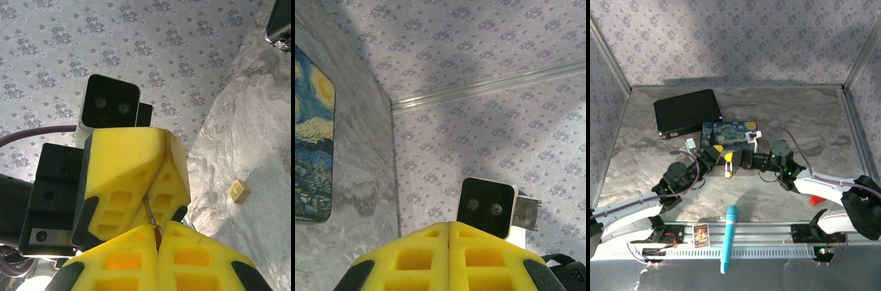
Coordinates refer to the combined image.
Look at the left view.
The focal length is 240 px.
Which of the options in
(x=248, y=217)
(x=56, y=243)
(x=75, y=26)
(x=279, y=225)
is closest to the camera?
(x=56, y=243)

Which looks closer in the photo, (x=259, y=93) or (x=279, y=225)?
(x=279, y=225)

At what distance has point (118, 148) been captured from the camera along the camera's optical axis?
0.100 m

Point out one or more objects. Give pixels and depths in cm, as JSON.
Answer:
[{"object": "key", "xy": [150, 214], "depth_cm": 10.7}]

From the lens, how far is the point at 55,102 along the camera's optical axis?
2.084ft

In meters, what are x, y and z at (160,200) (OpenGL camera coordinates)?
(0.007, -0.026, -0.111)

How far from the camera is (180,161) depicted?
0.346ft

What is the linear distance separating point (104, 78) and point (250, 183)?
303 mm

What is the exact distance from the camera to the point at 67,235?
0.146 meters

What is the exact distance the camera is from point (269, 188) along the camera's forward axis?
13.16 inches

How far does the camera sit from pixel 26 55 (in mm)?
599

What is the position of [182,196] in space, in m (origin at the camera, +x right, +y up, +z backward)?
(0.017, -0.023, -0.108)

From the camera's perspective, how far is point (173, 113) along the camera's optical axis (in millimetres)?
669

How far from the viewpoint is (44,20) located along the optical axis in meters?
0.581

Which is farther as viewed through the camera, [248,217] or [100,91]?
[248,217]

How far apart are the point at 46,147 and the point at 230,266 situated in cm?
13.2

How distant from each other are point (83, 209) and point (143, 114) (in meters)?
0.109

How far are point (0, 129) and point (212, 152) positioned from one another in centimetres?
55.4
